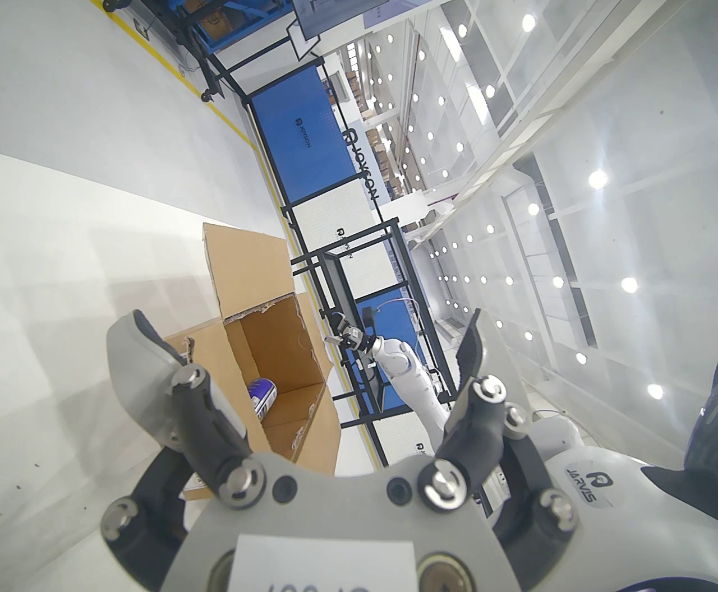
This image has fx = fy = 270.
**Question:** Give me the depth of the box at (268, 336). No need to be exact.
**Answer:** Maybe 64 cm.

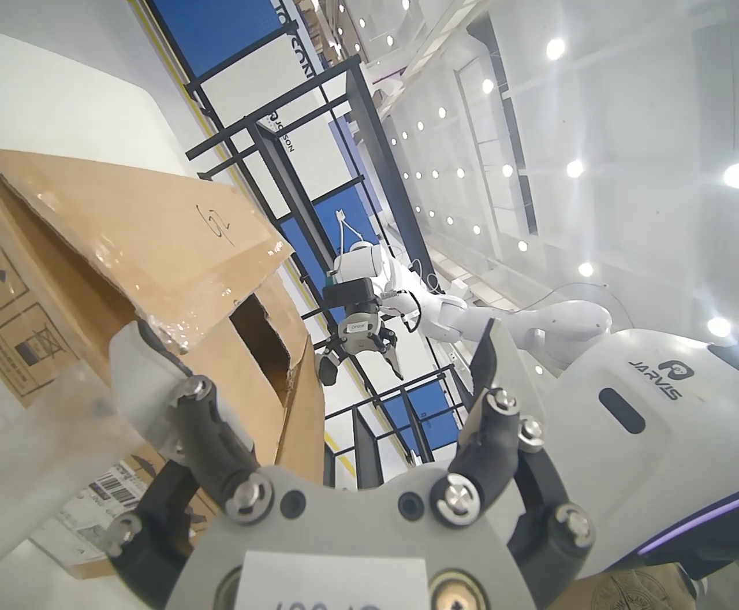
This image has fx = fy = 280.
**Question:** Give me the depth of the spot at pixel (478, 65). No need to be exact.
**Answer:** Maybe 403 cm.

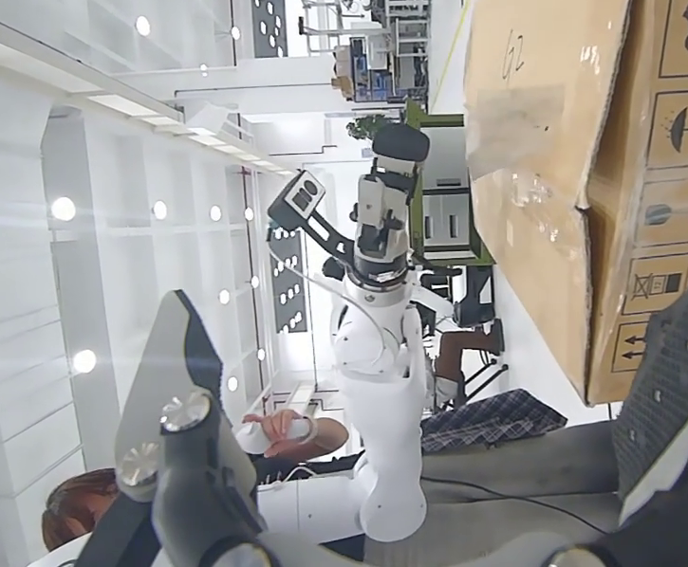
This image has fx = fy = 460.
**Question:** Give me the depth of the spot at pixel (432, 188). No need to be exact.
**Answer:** Maybe 220 cm.

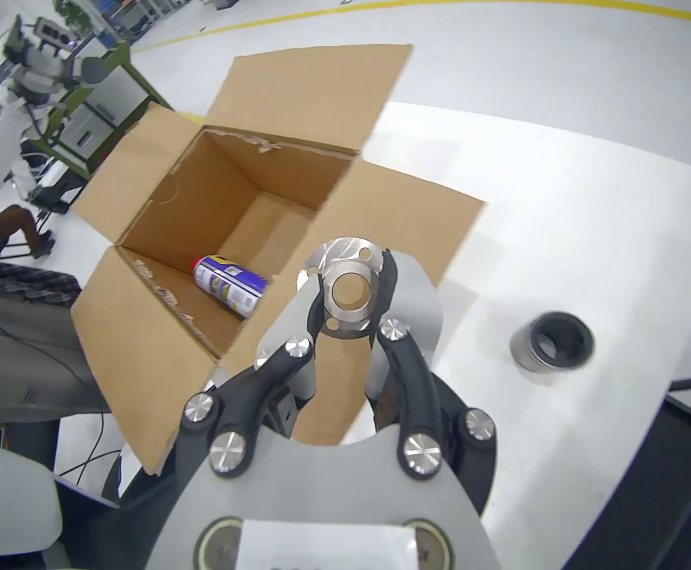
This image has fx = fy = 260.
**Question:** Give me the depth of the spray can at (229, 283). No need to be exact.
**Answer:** Maybe 37 cm.

